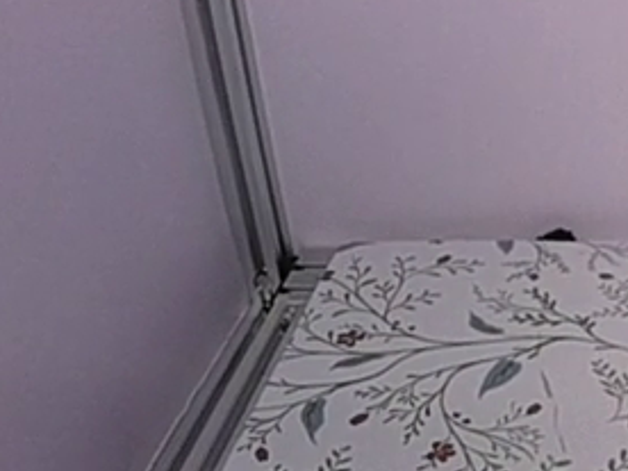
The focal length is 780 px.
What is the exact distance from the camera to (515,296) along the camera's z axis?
0.437 m

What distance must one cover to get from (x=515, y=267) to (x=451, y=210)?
71mm

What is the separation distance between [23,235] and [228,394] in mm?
157

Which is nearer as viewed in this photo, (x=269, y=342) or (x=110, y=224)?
(x=110, y=224)

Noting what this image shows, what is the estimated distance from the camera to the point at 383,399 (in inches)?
14.98

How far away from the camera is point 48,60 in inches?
13.82

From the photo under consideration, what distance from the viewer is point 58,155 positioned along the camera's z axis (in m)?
0.360

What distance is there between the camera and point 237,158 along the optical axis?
1.714 ft

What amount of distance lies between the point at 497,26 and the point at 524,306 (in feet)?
0.555

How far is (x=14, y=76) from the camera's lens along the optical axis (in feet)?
1.074

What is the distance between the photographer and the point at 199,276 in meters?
0.491

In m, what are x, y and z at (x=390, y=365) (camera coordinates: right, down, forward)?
(0.040, 0.069, 0.405)

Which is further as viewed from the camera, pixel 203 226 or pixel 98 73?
pixel 203 226

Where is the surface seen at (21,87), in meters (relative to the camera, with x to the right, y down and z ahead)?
(-0.133, -0.067, 0.332)

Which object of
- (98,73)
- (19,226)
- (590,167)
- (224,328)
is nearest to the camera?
(19,226)

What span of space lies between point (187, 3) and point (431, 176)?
0.194 metres

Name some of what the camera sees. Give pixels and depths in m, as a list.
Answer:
- floral cloth [481,408]: 0.361 m

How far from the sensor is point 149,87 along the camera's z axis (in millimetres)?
440
